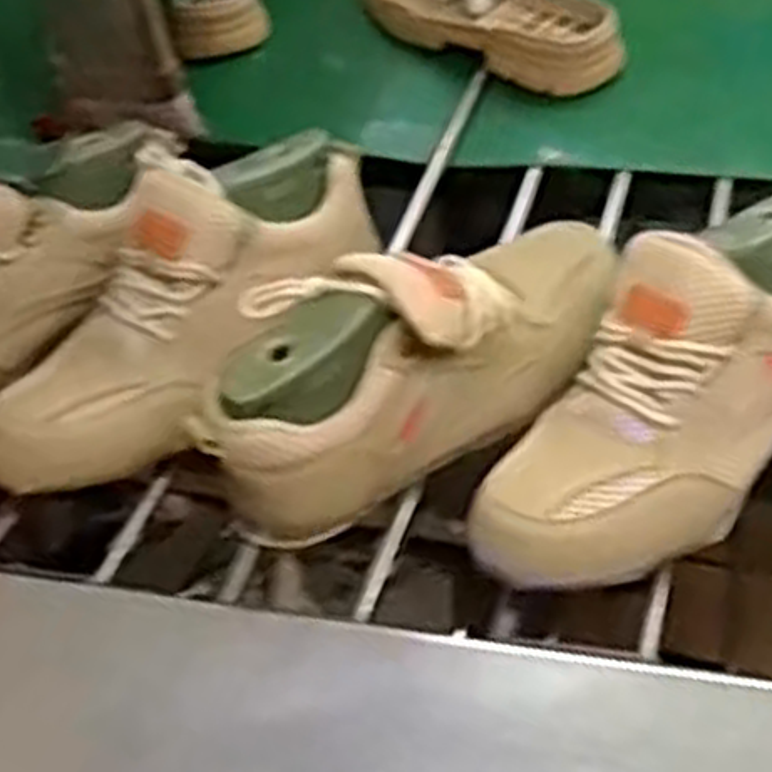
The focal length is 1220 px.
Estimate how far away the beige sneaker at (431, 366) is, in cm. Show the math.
Opposite edges: (201, 450), (610, 241)
Actual span parallel to the image plane ≈ 24.3 cm
Span in pixels = √((610 - 201)² + (450 - 241)²) = 459 px
Distance = focal length · actual span / span in pixels = 1220 · 24.3 / 459 = 64.6 cm
